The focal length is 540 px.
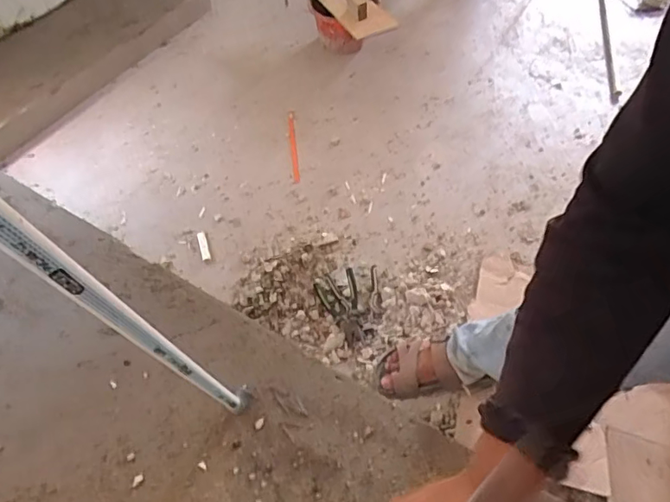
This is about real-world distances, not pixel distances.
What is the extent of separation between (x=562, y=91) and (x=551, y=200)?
46.4cm

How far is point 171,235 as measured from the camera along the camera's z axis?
1.355m

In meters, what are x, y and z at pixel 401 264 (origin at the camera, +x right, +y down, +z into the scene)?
(0.163, 0.032, 1.330)

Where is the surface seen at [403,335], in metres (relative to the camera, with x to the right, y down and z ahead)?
(0.150, 0.184, 1.207)

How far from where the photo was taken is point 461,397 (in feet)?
3.623

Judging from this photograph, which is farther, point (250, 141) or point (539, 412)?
point (250, 141)

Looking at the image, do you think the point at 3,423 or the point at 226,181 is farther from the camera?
the point at 226,181

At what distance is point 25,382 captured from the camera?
1060 millimetres

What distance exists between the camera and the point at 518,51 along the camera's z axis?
76.19 inches

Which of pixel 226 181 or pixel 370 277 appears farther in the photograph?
pixel 226 181

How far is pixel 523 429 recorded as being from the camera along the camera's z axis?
385 millimetres

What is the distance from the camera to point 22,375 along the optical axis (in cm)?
106.7

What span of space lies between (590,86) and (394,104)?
2.315 ft

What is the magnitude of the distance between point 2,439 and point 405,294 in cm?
86.5

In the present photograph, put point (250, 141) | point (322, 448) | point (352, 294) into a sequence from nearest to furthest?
1. point (322, 448)
2. point (352, 294)
3. point (250, 141)

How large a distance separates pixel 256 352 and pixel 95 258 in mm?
473

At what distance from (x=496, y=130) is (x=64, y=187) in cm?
129.4

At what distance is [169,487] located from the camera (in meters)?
0.943

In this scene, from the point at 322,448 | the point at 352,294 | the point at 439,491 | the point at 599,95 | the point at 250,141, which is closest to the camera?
the point at 439,491

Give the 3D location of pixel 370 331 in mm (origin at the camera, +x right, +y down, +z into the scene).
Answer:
(78, 175, 1207)

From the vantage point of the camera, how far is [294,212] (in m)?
1.418

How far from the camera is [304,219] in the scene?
1.420 metres

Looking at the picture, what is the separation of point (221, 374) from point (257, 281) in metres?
0.280
